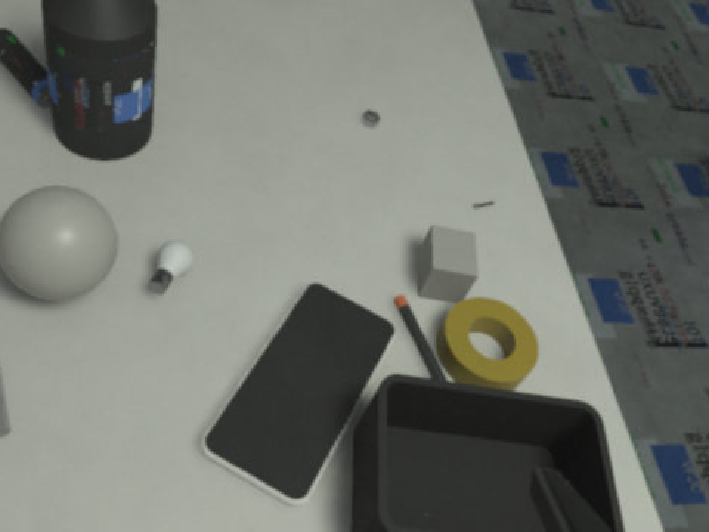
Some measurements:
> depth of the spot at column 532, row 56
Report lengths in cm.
roughly 200.7 centimetres
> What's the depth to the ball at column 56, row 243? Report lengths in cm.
roughly 40.7 centimetres
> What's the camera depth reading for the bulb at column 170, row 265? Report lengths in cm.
roughly 46.6 centimetres
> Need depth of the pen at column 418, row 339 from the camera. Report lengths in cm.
roughly 49.2 centimetres
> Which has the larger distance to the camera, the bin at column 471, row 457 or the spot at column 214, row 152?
the spot at column 214, row 152
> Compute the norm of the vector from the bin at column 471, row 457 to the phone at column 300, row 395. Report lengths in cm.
roughly 10.9 centimetres
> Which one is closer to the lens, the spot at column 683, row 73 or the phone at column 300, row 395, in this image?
the phone at column 300, row 395
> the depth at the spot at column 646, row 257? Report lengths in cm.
roughly 164.5 centimetres
